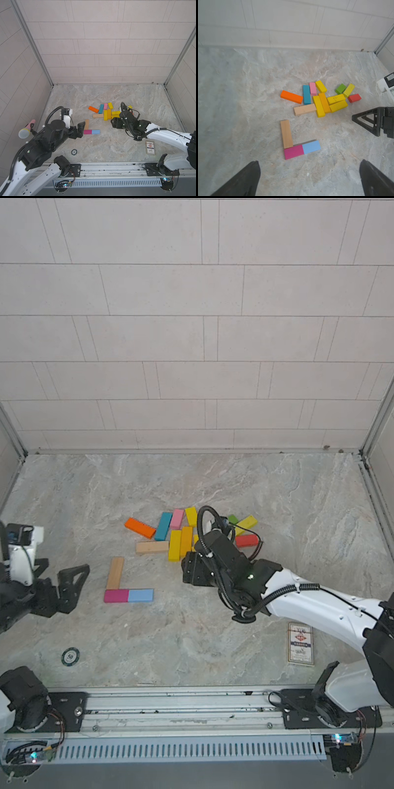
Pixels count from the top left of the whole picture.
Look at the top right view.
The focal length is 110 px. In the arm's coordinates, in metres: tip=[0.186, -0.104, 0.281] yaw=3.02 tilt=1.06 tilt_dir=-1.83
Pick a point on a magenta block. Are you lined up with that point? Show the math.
Magenta block: pixel (293, 151)
Spot straight below the gripper: (287, 175)
Offset right in the image ≈ 0.009 m
Offset up in the image ≈ 0.057 m
Image right, in the arm's axes = (cos(yaw), sin(yaw)) = (cos(3.02), sin(3.02)) = (-0.993, 0.121)
Image up, in the arm's axes = (-sin(yaw), cos(yaw)) = (-0.121, -0.993)
Move = offset right · image right + offset up · image up = 0.009 · (-0.993, 0.121) + 0.057 · (-0.121, -0.993) = (-0.016, -0.056) m
Target = tip + move = (0.186, -0.104) + (-0.016, -0.056) = (0.170, -0.160) m
Distance to move = √((-0.016)² + (-0.056)²) = 0.058 m
Lined up (within 0.02 m)? 0.058 ≥ 0.02, so no
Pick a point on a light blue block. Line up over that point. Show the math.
Light blue block: pixel (311, 146)
Spot straight below the gripper: (287, 175)
Offset right in the image ≈ 0.065 m
Offset up in the image ≈ 0.074 m
Image right, in the arm's axes = (cos(yaw), sin(yaw)) = (cos(3.02), sin(3.02)) = (-0.993, 0.121)
Image up, in the arm's axes = (-sin(yaw), cos(yaw)) = (-0.121, -0.993)
Move = offset right · image right + offset up · image up = 0.065 · (-0.993, 0.121) + 0.074 · (-0.121, -0.993) = (-0.073, -0.066) m
Target = tip + move = (0.186, -0.104) + (-0.073, -0.066) = (0.113, -0.170) m
Distance to move = √((-0.073)² + (-0.066)²) = 0.098 m
Already lined up (within 0.02 m)? 0.098 ≥ 0.02, so no
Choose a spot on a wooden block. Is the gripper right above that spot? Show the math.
Wooden block: pixel (286, 134)
Spot straight below the gripper: (287, 175)
Offset right in the image ≈ -0.018 m
Offset up in the image ≈ 0.107 m
Image right, in the arm's axes = (cos(yaw), sin(yaw)) = (cos(3.02), sin(3.02)) = (-0.993, 0.121)
Image up, in the arm's axes = (-sin(yaw), cos(yaw)) = (-0.121, -0.993)
Move = offset right · image right + offset up · image up = -0.018 · (-0.993, 0.121) + 0.107 · (-0.121, -0.993) = (0.005, -0.108) m
Target = tip + move = (0.186, -0.104) + (0.005, -0.108) = (0.191, -0.212) m
Distance to move = √(0.005² + (-0.108)²) = 0.108 m
Lined up (within 0.02 m)? 0.108 ≥ 0.02, so no
